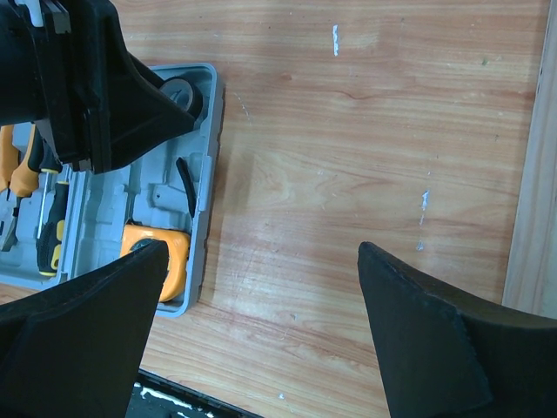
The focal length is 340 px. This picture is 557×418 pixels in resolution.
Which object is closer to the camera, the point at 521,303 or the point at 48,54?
the point at 48,54

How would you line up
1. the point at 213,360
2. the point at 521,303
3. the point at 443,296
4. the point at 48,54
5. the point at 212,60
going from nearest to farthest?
the point at 443,296 → the point at 48,54 → the point at 521,303 → the point at 213,360 → the point at 212,60

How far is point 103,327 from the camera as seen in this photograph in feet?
0.31

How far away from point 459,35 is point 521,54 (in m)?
0.04

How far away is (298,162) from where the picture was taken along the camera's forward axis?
26.3cm

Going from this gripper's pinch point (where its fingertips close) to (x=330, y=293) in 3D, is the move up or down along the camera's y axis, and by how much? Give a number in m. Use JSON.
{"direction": "down", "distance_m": 0.043}

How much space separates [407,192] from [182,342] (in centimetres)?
21.1

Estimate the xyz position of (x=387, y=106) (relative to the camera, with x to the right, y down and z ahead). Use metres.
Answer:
(0.082, -0.073, 0.248)

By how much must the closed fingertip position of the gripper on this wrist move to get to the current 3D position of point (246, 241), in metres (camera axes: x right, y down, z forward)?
(-0.017, 0.008, 0.119)

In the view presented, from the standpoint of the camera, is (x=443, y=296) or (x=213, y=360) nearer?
(x=443, y=296)

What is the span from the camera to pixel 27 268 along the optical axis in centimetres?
31.9

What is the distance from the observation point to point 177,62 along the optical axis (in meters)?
0.31

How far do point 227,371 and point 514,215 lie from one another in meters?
0.23

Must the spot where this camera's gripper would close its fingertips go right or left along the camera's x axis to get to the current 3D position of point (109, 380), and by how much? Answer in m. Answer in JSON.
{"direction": "left", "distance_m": 0.043}

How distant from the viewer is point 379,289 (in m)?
0.12

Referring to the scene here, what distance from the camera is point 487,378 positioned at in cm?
6.1

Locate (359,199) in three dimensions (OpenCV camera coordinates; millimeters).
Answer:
(60, -5, 246)

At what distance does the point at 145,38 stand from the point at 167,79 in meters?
0.08

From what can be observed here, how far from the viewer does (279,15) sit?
28.3 cm

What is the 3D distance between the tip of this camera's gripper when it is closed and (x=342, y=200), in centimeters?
11.7

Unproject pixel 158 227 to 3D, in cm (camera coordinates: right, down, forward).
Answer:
(-9.4, 1.7, 27.0)

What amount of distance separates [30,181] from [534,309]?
411mm

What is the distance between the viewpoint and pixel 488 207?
22.1cm

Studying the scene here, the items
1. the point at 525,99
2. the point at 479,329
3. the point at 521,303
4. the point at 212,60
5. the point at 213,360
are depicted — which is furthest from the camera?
the point at 212,60

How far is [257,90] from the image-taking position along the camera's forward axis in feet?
0.92

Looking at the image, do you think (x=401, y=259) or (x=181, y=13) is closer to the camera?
(x=401, y=259)

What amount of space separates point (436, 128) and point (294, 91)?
11.0cm
